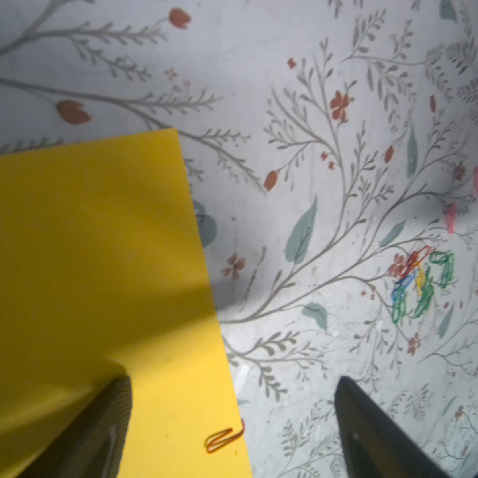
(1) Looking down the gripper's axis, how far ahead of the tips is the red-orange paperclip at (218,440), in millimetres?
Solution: approx. 9 mm
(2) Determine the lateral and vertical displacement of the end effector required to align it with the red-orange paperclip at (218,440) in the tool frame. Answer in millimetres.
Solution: 5 mm left; 47 mm down
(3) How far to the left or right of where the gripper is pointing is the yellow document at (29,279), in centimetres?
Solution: 6 cm left
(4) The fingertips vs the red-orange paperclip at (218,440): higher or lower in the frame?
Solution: higher
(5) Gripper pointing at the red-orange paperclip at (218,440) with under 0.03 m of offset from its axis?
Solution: no
